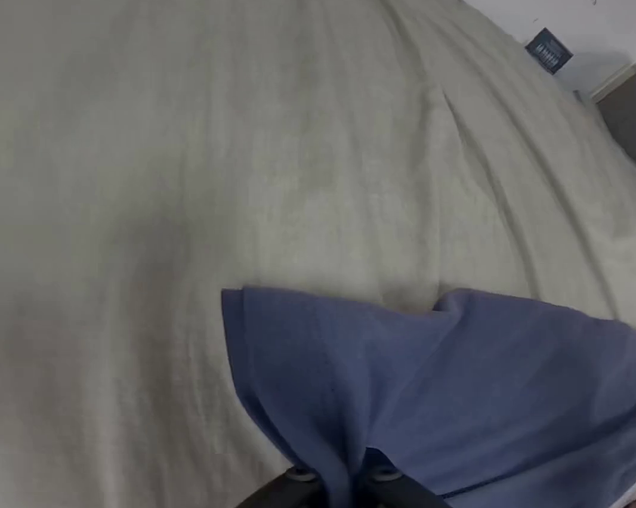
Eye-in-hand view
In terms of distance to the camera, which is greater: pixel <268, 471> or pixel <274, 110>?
pixel <274, 110>

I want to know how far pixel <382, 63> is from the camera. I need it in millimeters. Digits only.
267

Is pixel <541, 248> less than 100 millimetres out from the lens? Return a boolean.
false

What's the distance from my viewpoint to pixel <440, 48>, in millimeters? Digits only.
371

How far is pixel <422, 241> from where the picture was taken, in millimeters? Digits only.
181

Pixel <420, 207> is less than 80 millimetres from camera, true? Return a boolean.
false

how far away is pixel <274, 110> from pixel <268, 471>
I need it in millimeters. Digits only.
178

